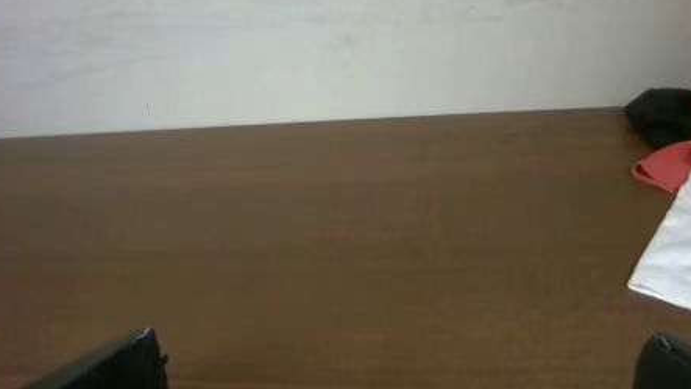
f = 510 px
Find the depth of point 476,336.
It's 12.4 inches away.
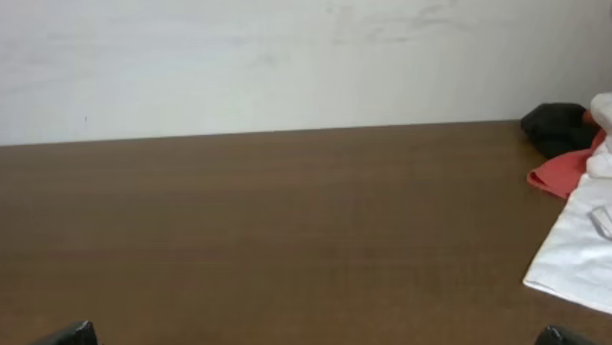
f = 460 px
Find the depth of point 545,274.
It's 13.6 inches away.
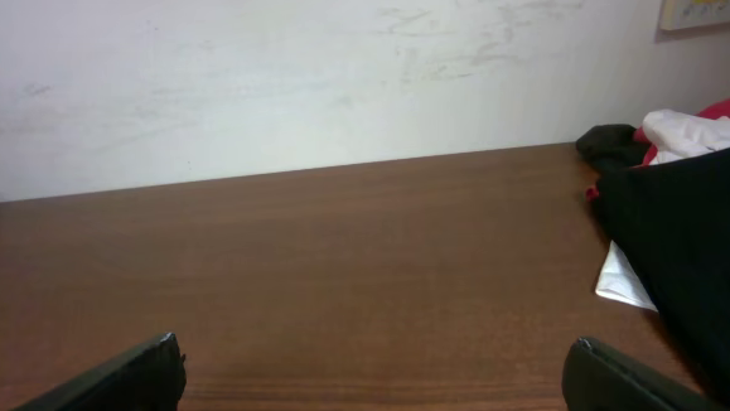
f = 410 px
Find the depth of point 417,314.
It's 13.4 inches away.
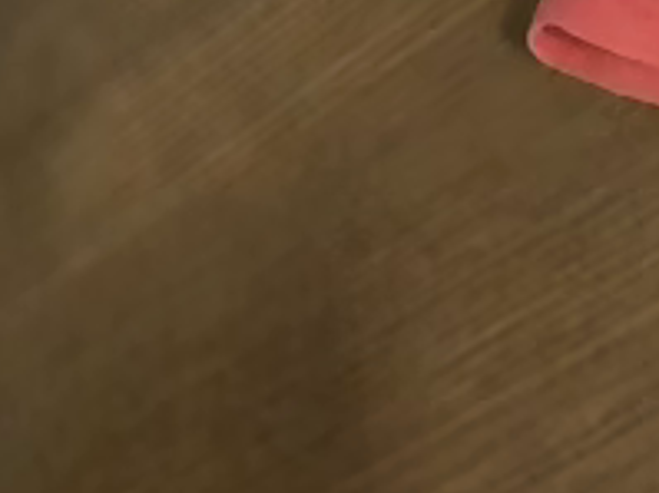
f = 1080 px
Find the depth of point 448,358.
It's 8.4 inches away.
